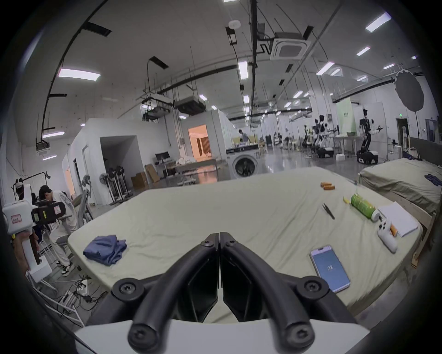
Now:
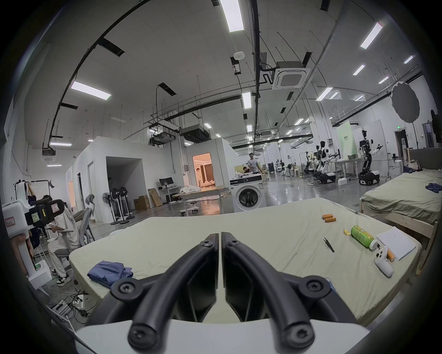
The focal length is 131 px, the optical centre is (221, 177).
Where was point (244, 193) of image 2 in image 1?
[241, 162]
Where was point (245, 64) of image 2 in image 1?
[241, 34]
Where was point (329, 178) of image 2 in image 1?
[327, 153]
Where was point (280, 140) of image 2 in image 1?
[278, 113]
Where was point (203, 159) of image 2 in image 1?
[199, 132]
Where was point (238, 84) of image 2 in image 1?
[234, 54]
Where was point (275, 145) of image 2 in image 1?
[272, 118]
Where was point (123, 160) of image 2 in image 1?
[117, 138]
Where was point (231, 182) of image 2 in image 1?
[227, 152]
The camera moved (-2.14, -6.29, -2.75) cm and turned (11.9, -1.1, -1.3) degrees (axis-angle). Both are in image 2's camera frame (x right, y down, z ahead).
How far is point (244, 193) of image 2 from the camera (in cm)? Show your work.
In image 1: (241, 162)
Lens distortion: small
With the camera's turn undone = (241, 162) rotated by (-11.9, 1.1, 1.3) degrees = (244, 190)
Disparity in y = 190 - 193 = -3 px, too small to triangulate
Estimated depth ≈ 237.6 cm
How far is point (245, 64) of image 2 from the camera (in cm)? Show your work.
In image 1: (241, 34)
Lens distortion: too large to triangulate
Estimated depth ≈ 413.4 cm
